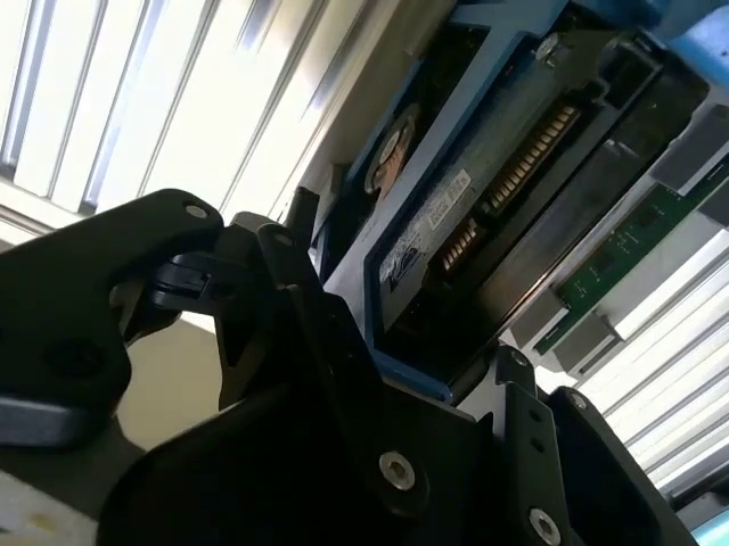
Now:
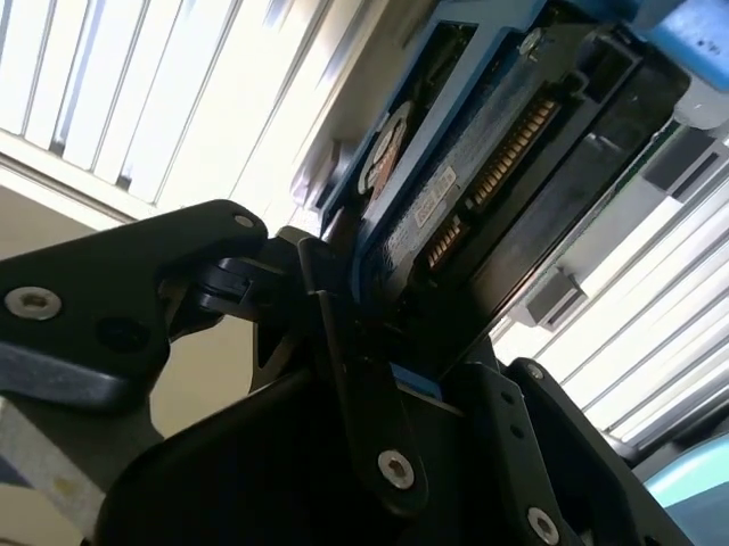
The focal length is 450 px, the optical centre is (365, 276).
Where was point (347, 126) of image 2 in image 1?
[350, 148]
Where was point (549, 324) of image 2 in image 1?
[580, 374]
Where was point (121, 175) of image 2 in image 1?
[84, 201]
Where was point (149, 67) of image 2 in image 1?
[113, 77]
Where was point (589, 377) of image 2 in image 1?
[621, 421]
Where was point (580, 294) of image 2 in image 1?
[617, 341]
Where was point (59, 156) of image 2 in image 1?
[10, 181]
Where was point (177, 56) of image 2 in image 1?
[145, 64]
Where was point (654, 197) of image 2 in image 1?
[707, 232]
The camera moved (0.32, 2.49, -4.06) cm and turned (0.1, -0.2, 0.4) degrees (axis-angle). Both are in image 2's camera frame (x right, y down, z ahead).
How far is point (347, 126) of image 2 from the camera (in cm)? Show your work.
Match in image 1: (350, 148)
Lens distortion: small
With the camera's turn undone = (350, 148) rotated by (-0.1, 0.2, -0.4) degrees = (351, 149)
Disparity in y = 149 − 126 = 23 px
Pixels from centre = 149 − 276 = -127 px
Depth = (focal length × move down − pixels from centre × move ahead) ÷ disparity = (450 × 2.49 − (-127) × (-4.06)) ÷ 23 = (1120.5 − 515.62) ÷ 23 = 604.88 ÷ 23 = 26.3 cm
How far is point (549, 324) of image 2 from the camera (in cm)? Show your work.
Match in image 1: (580, 374)
Lens distortion: small
With the camera's turn undone = (580, 374) rotated by (-0.1, 0.2, -0.4) degrees = (583, 373)
Disparity in y = 373 − 324 = 49 px
Pixels from centre = 373 − 276 = 97 px
Depth = (focal length × move down − pixels from centre × move ahead) ÷ disparity = (450 × 2.49 − 97 × (-4.06)) ÷ 49 = (1120.5 − (-393.82)) ÷ 49 = 1514.32 ÷ 49 = 30.9 cm
